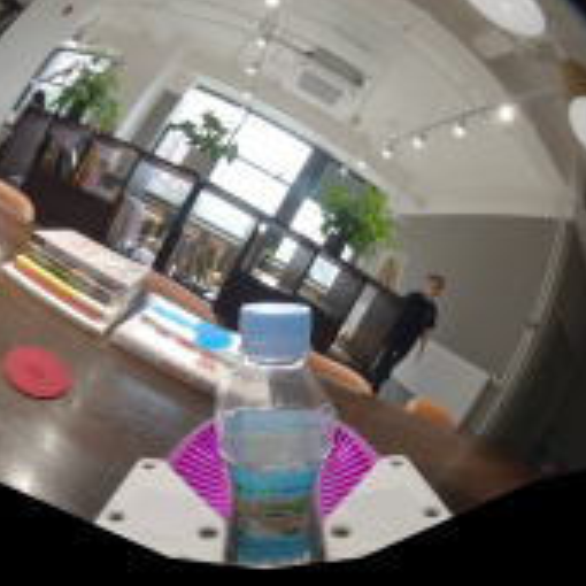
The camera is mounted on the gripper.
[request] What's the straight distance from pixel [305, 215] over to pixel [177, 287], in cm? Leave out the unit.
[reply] 588.5
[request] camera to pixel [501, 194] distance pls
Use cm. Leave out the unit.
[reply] 346.9
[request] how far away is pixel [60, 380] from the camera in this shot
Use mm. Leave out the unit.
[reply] 257
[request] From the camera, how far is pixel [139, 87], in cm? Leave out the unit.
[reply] 428.1
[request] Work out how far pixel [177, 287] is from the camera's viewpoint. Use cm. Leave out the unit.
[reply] 84.6
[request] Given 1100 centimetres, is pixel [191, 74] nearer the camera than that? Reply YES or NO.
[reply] YES
